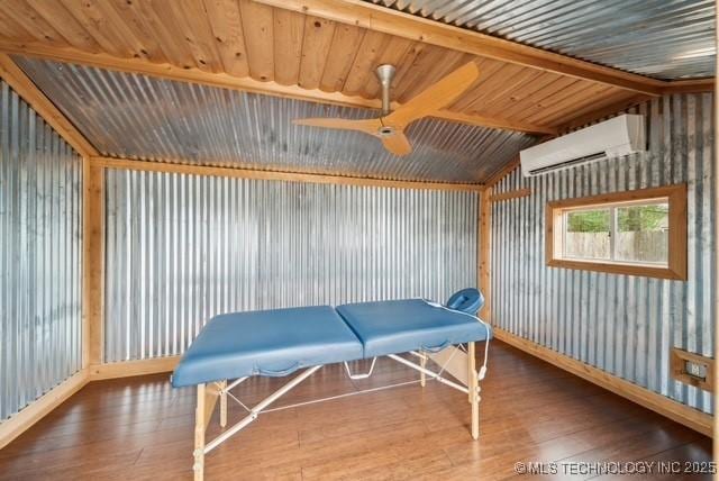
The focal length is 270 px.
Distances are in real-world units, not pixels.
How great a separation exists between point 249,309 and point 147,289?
117 centimetres

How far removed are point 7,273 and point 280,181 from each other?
2491 millimetres

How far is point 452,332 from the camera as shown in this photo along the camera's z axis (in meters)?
2.08

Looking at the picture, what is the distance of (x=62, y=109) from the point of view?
2.40 m

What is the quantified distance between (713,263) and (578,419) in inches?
66.6

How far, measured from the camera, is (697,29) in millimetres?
1557

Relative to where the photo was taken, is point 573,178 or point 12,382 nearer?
point 12,382

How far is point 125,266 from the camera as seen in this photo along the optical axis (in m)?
3.16

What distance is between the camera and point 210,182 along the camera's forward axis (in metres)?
3.40

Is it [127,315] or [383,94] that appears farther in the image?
[127,315]

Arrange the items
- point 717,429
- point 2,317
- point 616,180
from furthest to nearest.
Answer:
1. point 616,180
2. point 2,317
3. point 717,429

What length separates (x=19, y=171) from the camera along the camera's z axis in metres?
2.14

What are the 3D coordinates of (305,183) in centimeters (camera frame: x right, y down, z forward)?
(-75, -79, 377)

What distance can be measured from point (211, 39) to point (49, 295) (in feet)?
8.68

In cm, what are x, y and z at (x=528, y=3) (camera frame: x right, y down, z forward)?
(90, -126, 145)

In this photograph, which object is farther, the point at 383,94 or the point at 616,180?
the point at 616,180

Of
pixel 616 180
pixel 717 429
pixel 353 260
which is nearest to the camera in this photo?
pixel 717 429

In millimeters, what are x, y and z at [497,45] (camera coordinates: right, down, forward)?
(910, -1290, 1800)

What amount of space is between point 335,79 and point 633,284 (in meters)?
3.46

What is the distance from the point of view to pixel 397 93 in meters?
2.44

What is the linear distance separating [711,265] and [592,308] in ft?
3.48

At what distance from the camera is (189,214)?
3330 millimetres

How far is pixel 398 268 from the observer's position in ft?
13.8
